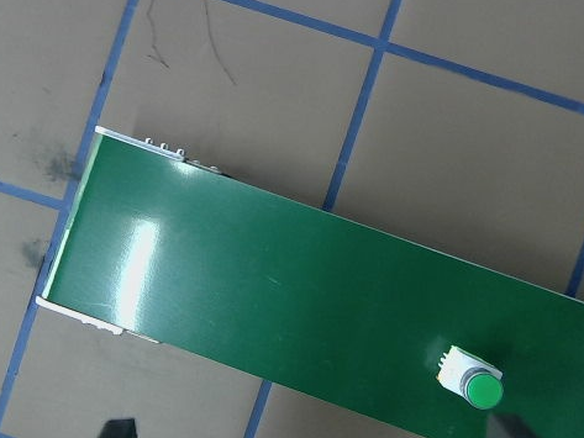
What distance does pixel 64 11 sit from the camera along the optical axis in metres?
0.544

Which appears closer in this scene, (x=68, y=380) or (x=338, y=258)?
(x=338, y=258)

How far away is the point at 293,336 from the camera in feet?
1.575

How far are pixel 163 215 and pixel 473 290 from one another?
0.266 m

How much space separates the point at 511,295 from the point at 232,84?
0.313m

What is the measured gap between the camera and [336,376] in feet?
1.576

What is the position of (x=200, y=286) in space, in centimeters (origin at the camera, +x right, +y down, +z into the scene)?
(-7.7, 5.7, 48.0)

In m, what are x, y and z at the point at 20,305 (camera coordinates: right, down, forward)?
(-0.266, 0.085, 0.547)

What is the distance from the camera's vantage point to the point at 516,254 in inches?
21.49

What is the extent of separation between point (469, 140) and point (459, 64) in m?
0.071

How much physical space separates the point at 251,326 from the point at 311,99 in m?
0.221

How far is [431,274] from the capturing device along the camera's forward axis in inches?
18.86

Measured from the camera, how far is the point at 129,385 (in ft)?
1.798

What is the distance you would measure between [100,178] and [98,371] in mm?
199

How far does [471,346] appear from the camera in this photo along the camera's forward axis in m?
0.480

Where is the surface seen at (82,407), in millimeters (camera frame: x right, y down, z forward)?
(-205, 184, 548)

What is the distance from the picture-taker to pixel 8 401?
548 mm

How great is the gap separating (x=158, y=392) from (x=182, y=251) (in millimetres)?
162

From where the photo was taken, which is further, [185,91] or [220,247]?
[185,91]

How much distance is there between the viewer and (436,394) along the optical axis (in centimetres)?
48.0

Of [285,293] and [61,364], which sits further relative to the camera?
[61,364]
